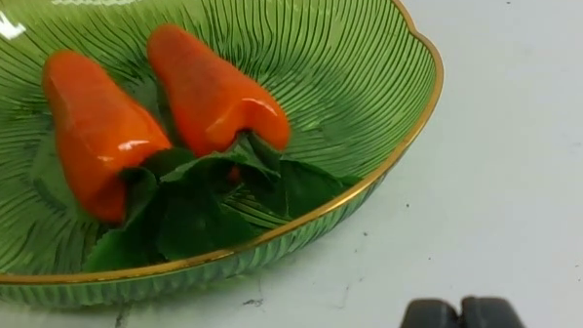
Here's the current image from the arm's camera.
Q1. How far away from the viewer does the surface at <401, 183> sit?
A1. It's roughly 36.3 cm from the lens.

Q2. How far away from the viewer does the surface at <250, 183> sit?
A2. It's roughly 34.5 cm from the lens.

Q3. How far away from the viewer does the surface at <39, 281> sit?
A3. It's roughly 27.0 cm from the lens.

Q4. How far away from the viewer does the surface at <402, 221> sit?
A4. It's roughly 34.6 cm from the lens.

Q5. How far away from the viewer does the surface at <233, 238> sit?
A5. It's roughly 32.4 cm from the lens.

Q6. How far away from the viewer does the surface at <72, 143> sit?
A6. It's roughly 34.2 cm from the lens.

